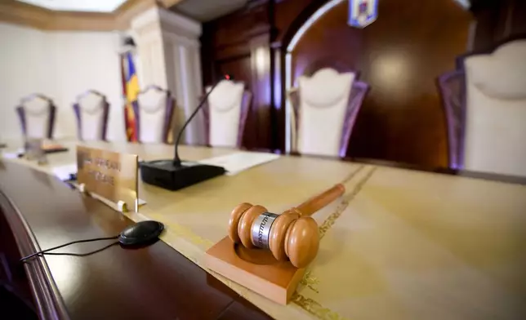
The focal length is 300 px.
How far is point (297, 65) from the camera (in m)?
3.185
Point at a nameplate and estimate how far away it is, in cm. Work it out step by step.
Location: (109, 175)
Endpoints: (77, 154), (137, 194)
Size in the image = sqrt((137 - 77)**2 + (194 - 154)**2) = 72 px
True size ~ 17.8 cm
Distance = focal length * true size / size in the image = 300 * 17.8 / 72 = 74.2 cm
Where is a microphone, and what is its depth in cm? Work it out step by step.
Location: (177, 166)
Endpoints: (163, 188), (232, 77)
Size in the image = sqrt((232 - 163)**2 + (188 - 77)**2) = 131 px
True size ~ 38.7 cm
Distance = focal length * true size / size in the image = 300 * 38.7 / 131 = 88.6 cm
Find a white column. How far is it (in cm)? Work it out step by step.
Location: (172, 63)
Endpoints: (154, 7), (198, 141)
Size in the image = sqrt((198 - 154)**2 + (141 - 7)**2) = 141 px
True size ~ 179.8 cm
Distance = focal length * true size / size in the image = 300 * 179.8 / 141 = 382.6 cm
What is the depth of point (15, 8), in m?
3.724
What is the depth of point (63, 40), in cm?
425.0
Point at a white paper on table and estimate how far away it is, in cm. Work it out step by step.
Location: (240, 161)
Endpoints: (198, 162), (279, 156)
Size in the image = sqrt((279 - 198)**2 + (162 - 156)**2) = 81 px
True size ~ 33.5 cm
Distance = focal length * true size / size in the image = 300 * 33.5 / 81 = 124.1 cm
